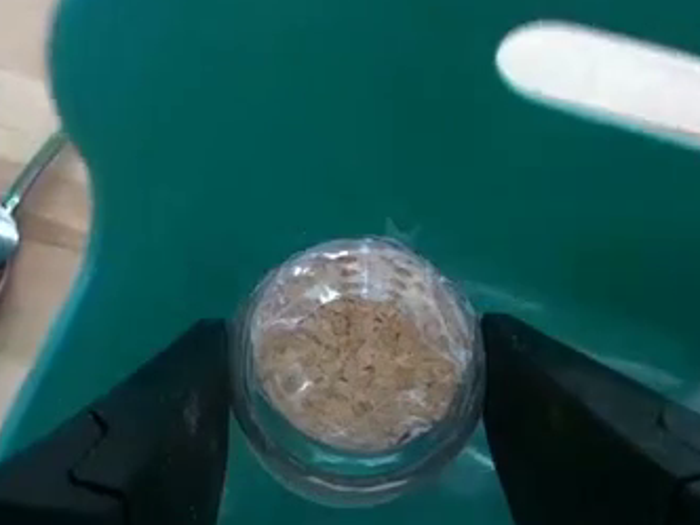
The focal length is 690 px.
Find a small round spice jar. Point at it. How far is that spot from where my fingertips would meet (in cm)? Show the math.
Where the fingertips would meet: at (370, 355), depth ≈ 10.9 cm
Small round spice jar: at (359, 348), depth ≈ 9.4 cm
Ahead = object depth − fingertip depth = 9.4 − 10.9 = -1.5 cm
Right of the fingertips ≈ -0.3 cm
Down from the fingertips ≈ -0.3 cm
Distance = √(ahead² + right² + down²) = √((-1.5)² + (-0.3)² + (-0.3)²) = 1.6 cm
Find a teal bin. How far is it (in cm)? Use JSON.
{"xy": [294, 112], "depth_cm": 13.8}
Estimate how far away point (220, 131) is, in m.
0.135
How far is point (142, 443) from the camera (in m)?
0.067
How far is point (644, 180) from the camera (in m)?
0.137
